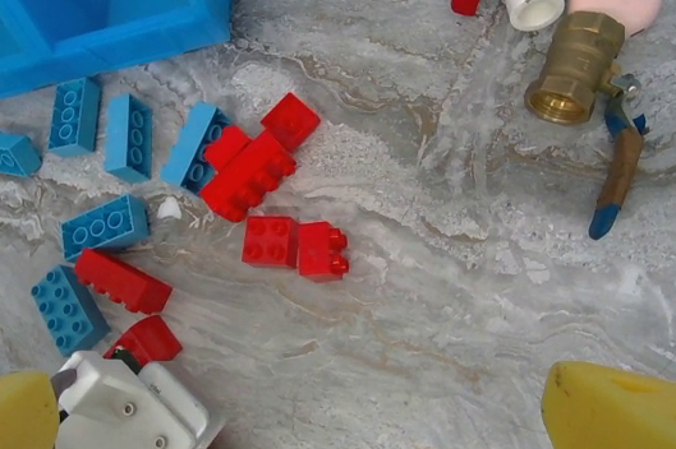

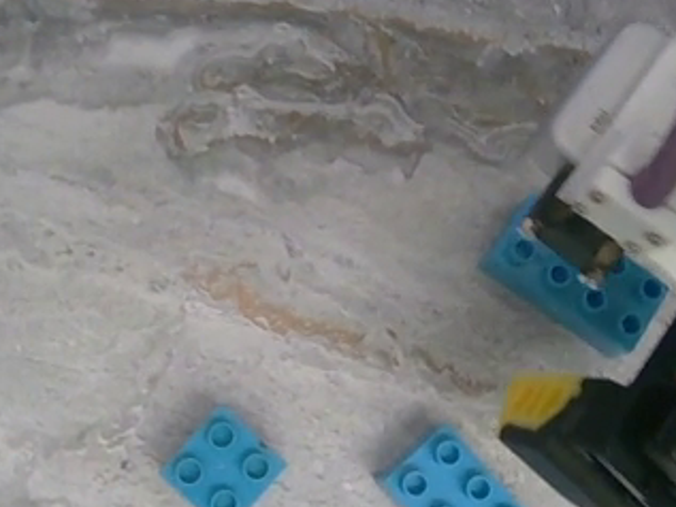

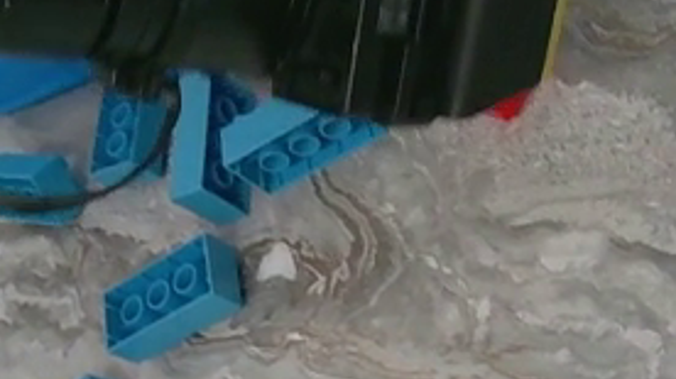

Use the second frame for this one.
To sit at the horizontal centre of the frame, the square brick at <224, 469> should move right.
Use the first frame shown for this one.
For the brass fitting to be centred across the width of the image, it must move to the left.
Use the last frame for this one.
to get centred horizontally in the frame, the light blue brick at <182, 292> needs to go right.
